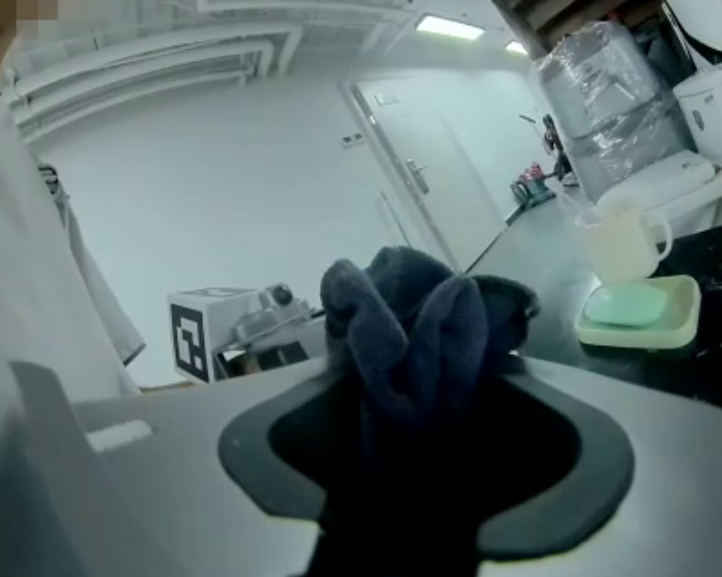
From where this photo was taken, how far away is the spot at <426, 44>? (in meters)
2.411 meters
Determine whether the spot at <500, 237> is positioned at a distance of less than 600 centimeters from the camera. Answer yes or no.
Yes
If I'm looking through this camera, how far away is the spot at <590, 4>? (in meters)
0.755 meters
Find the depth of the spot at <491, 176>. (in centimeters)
261.0 centimeters
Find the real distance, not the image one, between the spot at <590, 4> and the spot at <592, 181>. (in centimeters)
147.6 centimeters
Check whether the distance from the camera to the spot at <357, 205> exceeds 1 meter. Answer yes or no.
Yes
